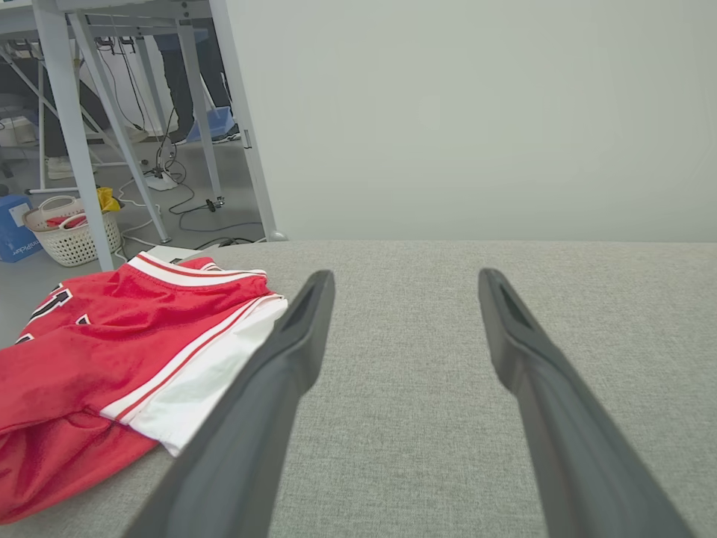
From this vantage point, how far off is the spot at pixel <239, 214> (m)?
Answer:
About 1.538 metres
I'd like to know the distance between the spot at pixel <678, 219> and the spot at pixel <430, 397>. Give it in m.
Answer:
About 0.627 metres
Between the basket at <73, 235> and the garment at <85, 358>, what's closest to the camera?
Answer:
The garment
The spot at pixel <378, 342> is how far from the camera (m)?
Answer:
About 0.306 metres
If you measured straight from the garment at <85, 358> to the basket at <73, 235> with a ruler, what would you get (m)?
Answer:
About 1.206 metres
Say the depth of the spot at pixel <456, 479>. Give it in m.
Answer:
About 0.211 metres
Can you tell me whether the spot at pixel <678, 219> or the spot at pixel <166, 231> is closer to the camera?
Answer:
The spot at pixel <678, 219>
